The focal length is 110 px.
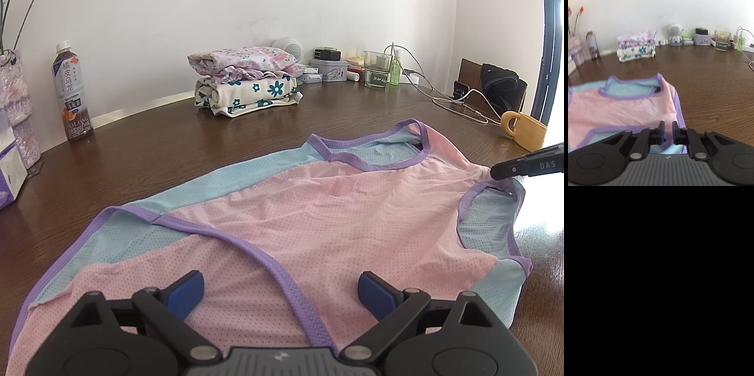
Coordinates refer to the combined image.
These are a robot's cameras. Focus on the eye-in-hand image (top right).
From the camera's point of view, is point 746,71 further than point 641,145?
Yes

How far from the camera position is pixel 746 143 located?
0.437 ft

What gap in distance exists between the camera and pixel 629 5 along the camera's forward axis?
0.49 m

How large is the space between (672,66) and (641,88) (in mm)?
148

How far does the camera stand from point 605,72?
0.40 meters

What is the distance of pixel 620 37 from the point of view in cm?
42.8

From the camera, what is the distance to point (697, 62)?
0.38 m

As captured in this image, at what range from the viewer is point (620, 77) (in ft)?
1.16

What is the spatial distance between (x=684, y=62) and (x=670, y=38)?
293mm

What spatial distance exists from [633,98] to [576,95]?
0.754 ft

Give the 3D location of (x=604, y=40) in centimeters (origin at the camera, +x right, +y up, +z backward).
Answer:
(-38.3, 34.8, -61.2)

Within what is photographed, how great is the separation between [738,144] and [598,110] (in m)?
0.27

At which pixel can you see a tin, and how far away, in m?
(702, 39), 0.550 m

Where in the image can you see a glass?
(722, 40)

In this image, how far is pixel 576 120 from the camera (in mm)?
215

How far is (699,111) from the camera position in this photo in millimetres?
207

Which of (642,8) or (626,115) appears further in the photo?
(642,8)

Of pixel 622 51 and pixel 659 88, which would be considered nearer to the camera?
pixel 659 88

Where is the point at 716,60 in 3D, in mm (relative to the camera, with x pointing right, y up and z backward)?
(216, 128, -385)
